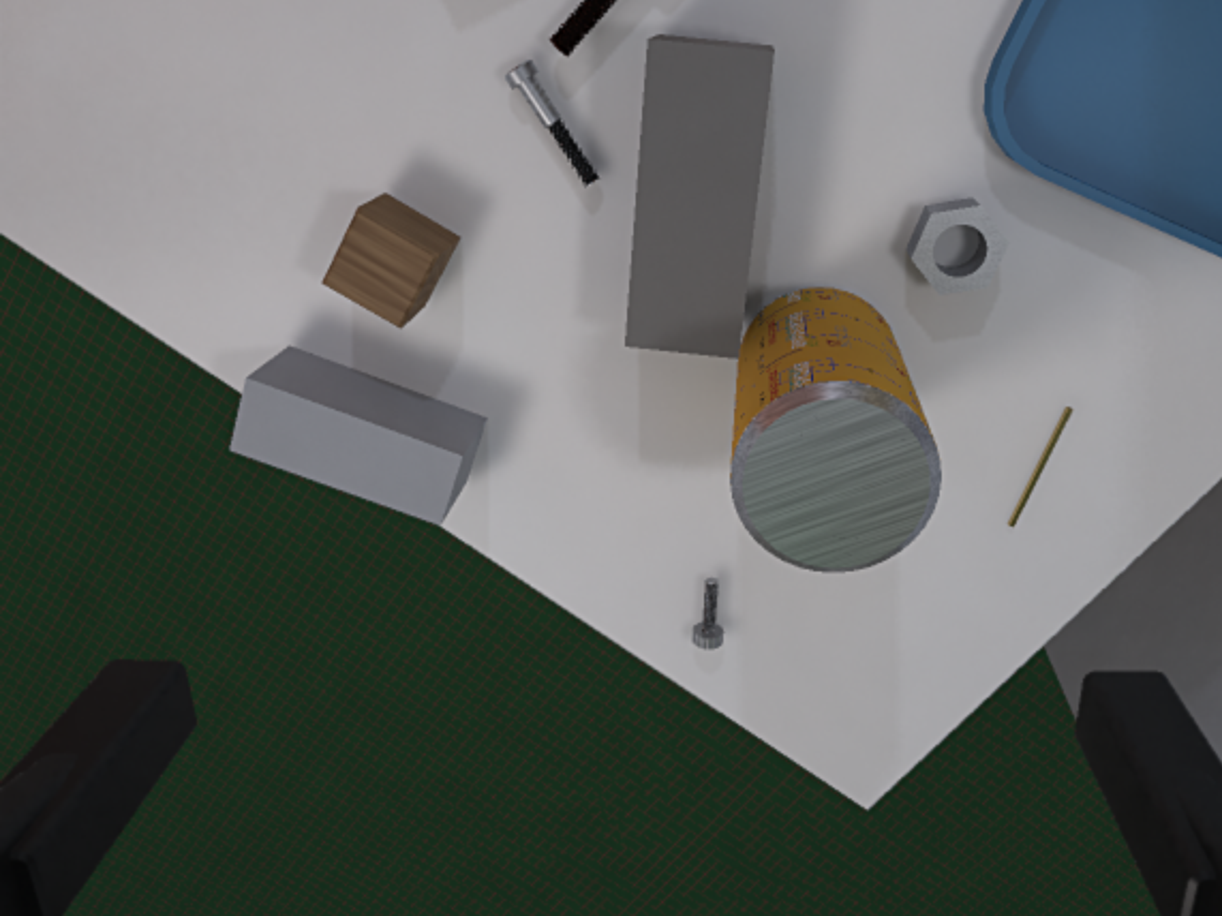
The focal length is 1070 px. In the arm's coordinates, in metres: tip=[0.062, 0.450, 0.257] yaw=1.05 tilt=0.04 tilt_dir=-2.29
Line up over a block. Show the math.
Block: at (696, 193)
Going straight down, the gripper lands at: (718, 226)
Gap right in the image ≈ -0.008 m
Gap up in the image ≈ 0.012 m
Image right, in the arm's axes = (cos(yaw), sin(yaw)) = (cos(1.05), sin(1.05)) = (0.498, 0.867)
Image up, in the arm's axes = (-sin(yaw), cos(yaw)) = (-0.867, 0.498)
Move = gap right * image right + gap up * image up = -0.008 * (0.498, 0.867) + 0.012 * (-0.867, 0.498) = (-0.014, -0.001) m
New position = tip + move = (0.062, 0.450) + (-0.014, -0.001) = (0.048, 0.449) m
Distance to move = sqrt((-0.014)^2 + (-0.001)^2) = 0.014 m
Lined up already (within 0.02 m)? 0.014 < 0.02, so yes
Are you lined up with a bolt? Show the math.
Bolt: at (551, 118)
Going straight down, the gripper lands at: (718, 226)
Gap right in the image ≈ -0.065 m
Gap up in the image ≈ 0.034 m
Image right, in the arm's axes = (cos(yaw), sin(yaw)) = (cos(1.05), sin(1.05)) = (0.498, 0.867)
Image up, in the arm's axes = (-sin(yaw), cos(yaw)) = (-0.867, 0.498)
Move = gap right * image right + gap up * image up = -0.065 * (0.498, 0.867) + 0.034 * (-0.867, 0.498) = (-0.062, -0.039) m
New position = tip + move = (0.062, 0.450) + (-0.062, -0.039) = (0.000, 0.411) m
Distance to move = sqrt((-0.062)^2 + (-0.039)^2) = 0.073 m
Lined up (within 0.02 m)? 0.073 >= 0.02, so no
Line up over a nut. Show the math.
Nut: at (972, 268)
Going straight down, the gripper lands at: (718, 226)
Gap right in the image ≈ 0.098 m
Gap up in the image ≈ -0.022 m
Image right, in the arm's axes = (cos(yaw), sin(yaw)) = (cos(1.05), sin(1.05)) = (0.498, 0.867)
Image up, in the arm's axes = (-sin(yaw), cos(yaw)) = (-0.867, 0.498)
Move = gap right * image right + gap up * image up = 0.098 * (0.498, 0.867) + (-0.022) * (-0.867, 0.498) = (0.068, 0.074) m
New position = tip + move = (0.062, 0.450) + (0.068, 0.074) = (0.130, 0.524) m
Distance to move = sqrt(0.068^2 + 0.074^2) = 0.100 m
Lined up already (within 0.02 m)? 0.100 >= 0.02, so no
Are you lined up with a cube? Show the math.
Cube: at (390, 260)
Going straight down, the gripper lands at: (718, 226)
Gap right in the image ≈ -0.125 m
Gap up in the image ≈ -0.015 m
Image right, in the arm's axes = (cos(yaw), sin(yaw)) = (cos(1.05), sin(1.05)) = (0.498, 0.867)
Image up, in the arm's axes = (-sin(yaw), cos(yaw)) = (-0.867, 0.498)
Move = gap right * image right + gap up * image up = -0.125 * (0.498, 0.867) + (-0.015) * (-0.867, 0.498) = (-0.049, -0.116) m
New position = tip + move = (0.062, 0.450) + (-0.049, -0.116) = (0.013, 0.334) m
Distance to move = sqrt((-0.049)^2 + (-0.116)^2) = 0.126 m
Lined up (within 0.02 m)? 0.126 >= 0.02, so no
